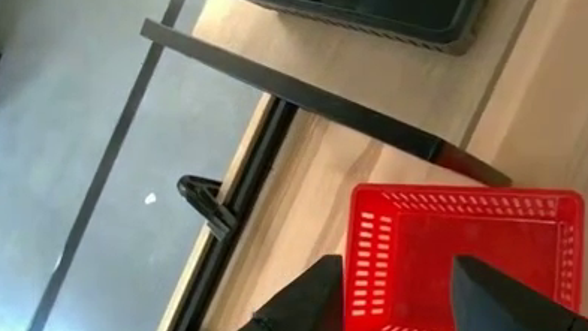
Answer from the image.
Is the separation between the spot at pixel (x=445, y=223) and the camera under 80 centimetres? Yep.
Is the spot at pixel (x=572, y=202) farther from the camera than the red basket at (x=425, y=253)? Nope.
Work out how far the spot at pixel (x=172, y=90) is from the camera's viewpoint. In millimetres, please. Roughly 1865 millimetres.
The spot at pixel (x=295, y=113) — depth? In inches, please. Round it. I'd say 18 inches.
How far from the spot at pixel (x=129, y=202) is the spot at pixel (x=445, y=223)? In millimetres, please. Roughly 1678 millimetres.
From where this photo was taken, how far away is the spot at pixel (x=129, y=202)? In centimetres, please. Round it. 188 centimetres from the camera.
